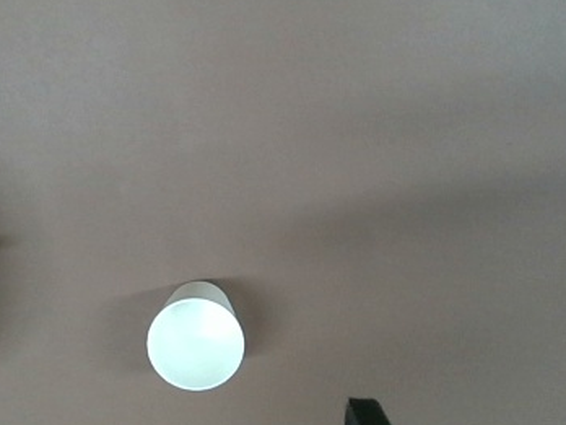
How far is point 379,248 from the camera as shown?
58.4 cm

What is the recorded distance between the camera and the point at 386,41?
1.811ft

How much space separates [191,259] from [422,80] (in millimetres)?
256

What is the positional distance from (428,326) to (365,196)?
0.445ft

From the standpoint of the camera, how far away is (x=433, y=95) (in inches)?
22.22

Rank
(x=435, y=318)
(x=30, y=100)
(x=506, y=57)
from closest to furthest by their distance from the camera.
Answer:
(x=30, y=100)
(x=506, y=57)
(x=435, y=318)

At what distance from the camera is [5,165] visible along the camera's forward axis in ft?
1.762

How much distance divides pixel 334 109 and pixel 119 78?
18.9cm

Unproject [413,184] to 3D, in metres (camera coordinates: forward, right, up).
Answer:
(0.577, 0.114, 0.025)

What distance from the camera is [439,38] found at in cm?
55.6

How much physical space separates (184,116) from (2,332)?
265 millimetres

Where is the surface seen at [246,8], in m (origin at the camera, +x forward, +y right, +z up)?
(0.534, -0.032, 0.174)

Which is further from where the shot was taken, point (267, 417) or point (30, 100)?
point (267, 417)

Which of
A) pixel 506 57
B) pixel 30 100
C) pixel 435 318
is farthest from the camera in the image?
pixel 435 318

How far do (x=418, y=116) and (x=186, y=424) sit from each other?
355 millimetres

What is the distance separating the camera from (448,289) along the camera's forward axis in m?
0.598

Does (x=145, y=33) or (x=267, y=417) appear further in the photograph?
(x=267, y=417)

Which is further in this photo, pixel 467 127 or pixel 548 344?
pixel 548 344

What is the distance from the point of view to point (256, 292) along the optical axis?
58.1cm

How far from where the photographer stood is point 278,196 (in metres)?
0.567

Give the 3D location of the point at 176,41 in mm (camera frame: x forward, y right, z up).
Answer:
(533, -92, 148)

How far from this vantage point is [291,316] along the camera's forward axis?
1.930 feet

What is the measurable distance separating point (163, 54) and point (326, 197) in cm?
19.0
